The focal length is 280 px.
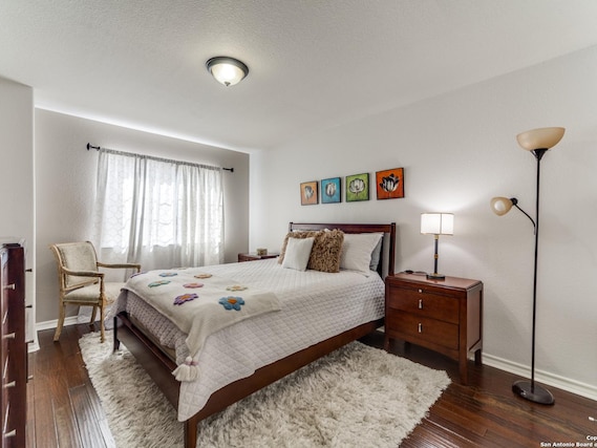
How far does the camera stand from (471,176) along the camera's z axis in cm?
261

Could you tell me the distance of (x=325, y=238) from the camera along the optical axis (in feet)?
10.1

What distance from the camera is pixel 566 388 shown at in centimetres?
211

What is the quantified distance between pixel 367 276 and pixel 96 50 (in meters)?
2.95

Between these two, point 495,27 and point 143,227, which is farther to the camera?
point 143,227

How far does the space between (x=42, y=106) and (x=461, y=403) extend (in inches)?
191

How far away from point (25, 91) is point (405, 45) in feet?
11.1

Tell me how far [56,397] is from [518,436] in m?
2.95

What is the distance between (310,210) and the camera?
162 inches

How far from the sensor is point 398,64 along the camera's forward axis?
2.31 m

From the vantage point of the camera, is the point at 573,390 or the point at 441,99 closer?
the point at 573,390

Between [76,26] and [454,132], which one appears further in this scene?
[454,132]

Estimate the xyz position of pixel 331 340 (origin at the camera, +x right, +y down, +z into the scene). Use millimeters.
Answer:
(265, 954, 2326)

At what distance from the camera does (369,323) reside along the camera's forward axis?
8.94ft

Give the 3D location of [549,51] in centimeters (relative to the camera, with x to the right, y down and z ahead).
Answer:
(187, -128, 214)

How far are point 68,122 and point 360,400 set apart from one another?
165 inches

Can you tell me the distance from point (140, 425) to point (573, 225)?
324 cm

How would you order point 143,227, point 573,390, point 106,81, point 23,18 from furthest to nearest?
point 143,227 > point 106,81 > point 573,390 > point 23,18

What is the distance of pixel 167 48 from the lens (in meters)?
2.07

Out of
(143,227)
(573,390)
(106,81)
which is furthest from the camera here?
(143,227)

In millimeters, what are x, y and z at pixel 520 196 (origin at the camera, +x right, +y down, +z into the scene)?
(1821, -223, 2349)

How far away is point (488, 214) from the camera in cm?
251

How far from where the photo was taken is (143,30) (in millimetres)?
1885
